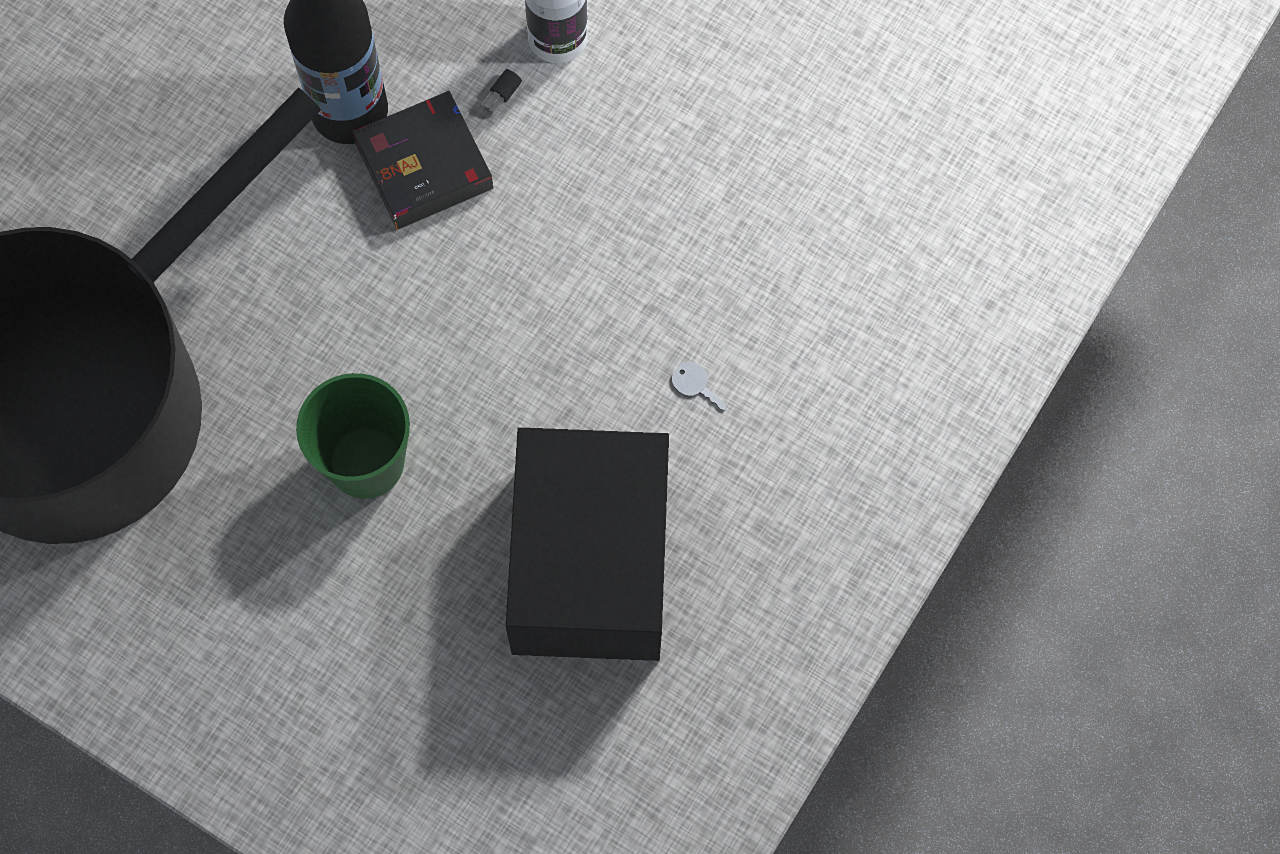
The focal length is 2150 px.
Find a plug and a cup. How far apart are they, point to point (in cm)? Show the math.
Plug: at (501, 91), depth ≈ 164.4 cm
Cup: at (355, 433), depth ≈ 156.5 cm
Offset across the image ≈ 28.0 cm
Depth offset = 164.4 − 156.5 = 7.9 cm
Total distance = √(offset across the image² + depth offset²) = √(28.0² + 7.9²) = 29.1 cm
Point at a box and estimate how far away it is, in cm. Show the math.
Position in the image: (423, 160)
Edges: (373, 181), (473, 138)
Size in pixels = √((473 − 373)² + (181 − 138)²) = 109 px
Actual size ≈ 8.2 cm
Distance from the camera = focal length × actual size ÷ size in pixels = 2150 × 8.2 ÷ 109 = 161.7 cm
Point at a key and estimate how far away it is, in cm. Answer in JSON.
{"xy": [694, 382], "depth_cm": 158.1}
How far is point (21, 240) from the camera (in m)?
1.505
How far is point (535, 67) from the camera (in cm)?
166.6
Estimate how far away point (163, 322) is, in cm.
156.8
